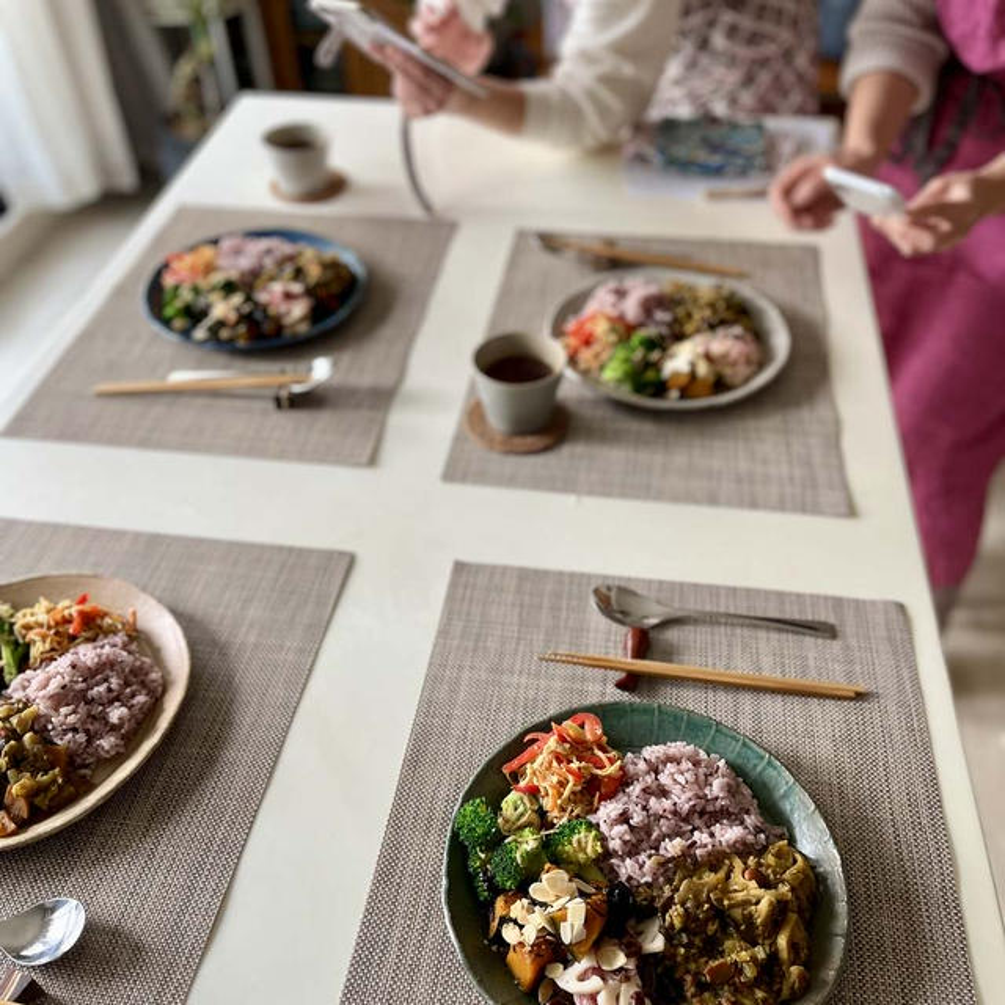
Input: Looking at the picture, what's the actual width of the woven beige placemat at column 795, row 730 in cm? Digits only.
Output: 33.6
Input: the depth at the plate of curry and rice at column 672, row 338 in cm? Digits only.
Output: 133.0
Input: How wide must the gripper open to fit around the wooden chopstick at column 705, row 676 in cm? Digits only.
Output: 0.9
Input: Say how far the woven beige placemat at column 795, row 730 is from the blue ceramic plate at column 266, row 343. In cm, please. Digits only.
Output: 59.9
Input: How big is the wooden chopstick at column 705, row 676 along its longest side in cm? Digits only.
Output: 24.3
